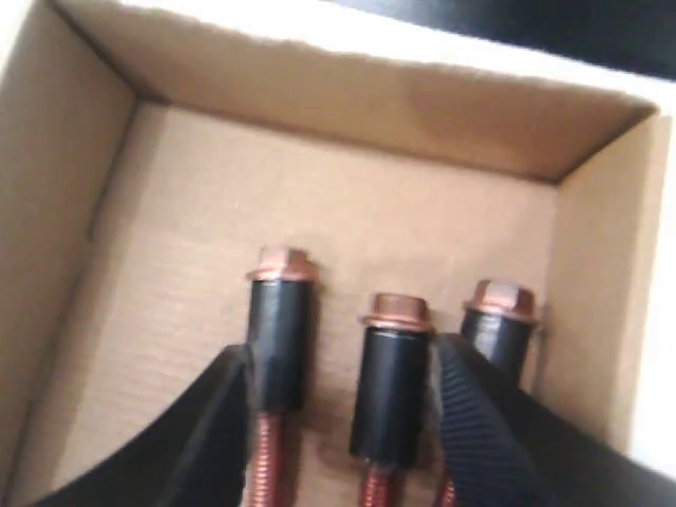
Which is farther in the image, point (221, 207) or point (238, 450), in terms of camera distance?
point (221, 207)

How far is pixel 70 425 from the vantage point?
147mm

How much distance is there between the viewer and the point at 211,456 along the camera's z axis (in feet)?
0.30

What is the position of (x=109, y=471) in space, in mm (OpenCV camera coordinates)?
(-34, 35, 76)

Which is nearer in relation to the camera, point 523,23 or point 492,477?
point 492,477

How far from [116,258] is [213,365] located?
6.4 centimetres

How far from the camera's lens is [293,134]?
161 mm

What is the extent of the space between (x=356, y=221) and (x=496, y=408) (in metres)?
0.08

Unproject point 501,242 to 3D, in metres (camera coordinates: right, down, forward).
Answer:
(0.047, 0.003, 0.152)

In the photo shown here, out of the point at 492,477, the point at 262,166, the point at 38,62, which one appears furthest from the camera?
the point at 262,166

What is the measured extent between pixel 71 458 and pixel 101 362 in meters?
0.03

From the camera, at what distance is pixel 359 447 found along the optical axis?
0.14 meters

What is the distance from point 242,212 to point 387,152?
0.05 m

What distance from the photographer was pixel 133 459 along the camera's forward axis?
7.9 cm

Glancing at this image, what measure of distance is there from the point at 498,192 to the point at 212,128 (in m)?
0.09

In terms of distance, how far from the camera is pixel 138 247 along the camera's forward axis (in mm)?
156

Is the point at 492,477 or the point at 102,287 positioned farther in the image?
the point at 102,287

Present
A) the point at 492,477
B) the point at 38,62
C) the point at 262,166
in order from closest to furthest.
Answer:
the point at 492,477 → the point at 38,62 → the point at 262,166

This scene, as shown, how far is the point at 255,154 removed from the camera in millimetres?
160

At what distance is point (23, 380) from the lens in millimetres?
142

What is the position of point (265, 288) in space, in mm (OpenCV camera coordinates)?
(-20, 15, 135)

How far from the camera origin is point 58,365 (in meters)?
0.15
